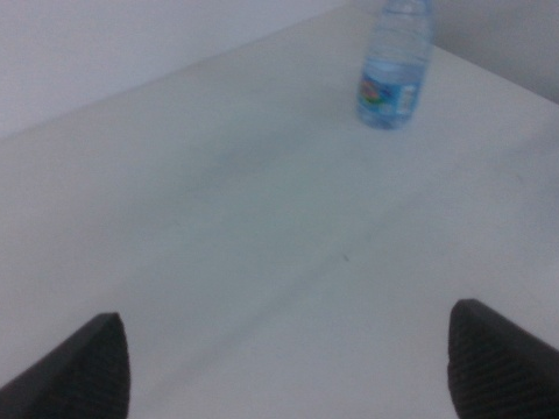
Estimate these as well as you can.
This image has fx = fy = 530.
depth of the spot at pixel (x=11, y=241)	0.460 m
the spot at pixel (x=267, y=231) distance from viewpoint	0.474 m
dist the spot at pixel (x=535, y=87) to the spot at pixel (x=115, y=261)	0.641 m
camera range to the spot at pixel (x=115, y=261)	0.446 m
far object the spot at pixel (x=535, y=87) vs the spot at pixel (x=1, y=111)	The spot at pixel (x=535, y=87)
